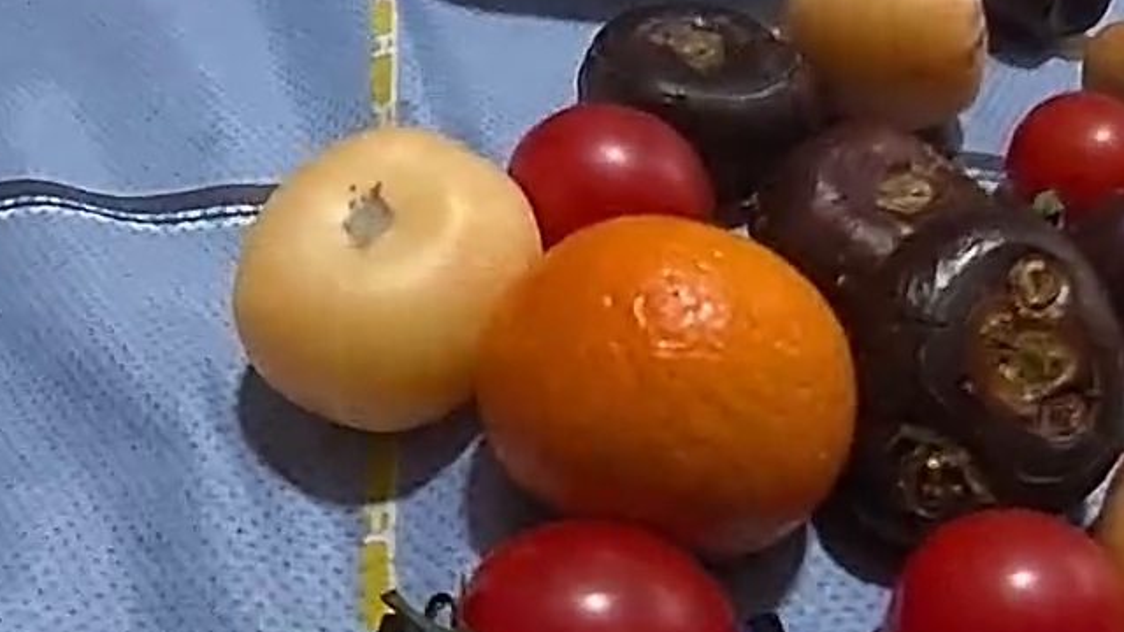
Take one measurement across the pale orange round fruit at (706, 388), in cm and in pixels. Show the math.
Physical size: about 4.5 cm
Endpoints: (488, 324), (852, 432)
Apparent size = sqrt((852 - 488)^2 + (432 - 324)^2) = 380 px
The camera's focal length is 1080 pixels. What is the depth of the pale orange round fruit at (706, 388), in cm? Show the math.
Depth = focal length * physical size / apparent size = 1080 * 4.5 / 380 = 12.8 cm
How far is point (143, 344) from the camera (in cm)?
16.5
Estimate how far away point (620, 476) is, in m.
0.120
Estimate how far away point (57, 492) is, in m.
0.147
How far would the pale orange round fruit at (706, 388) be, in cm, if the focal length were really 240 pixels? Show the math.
Depth = focal length * physical size / apparent size = 240 * 4.5 / 380 = 2.8 cm
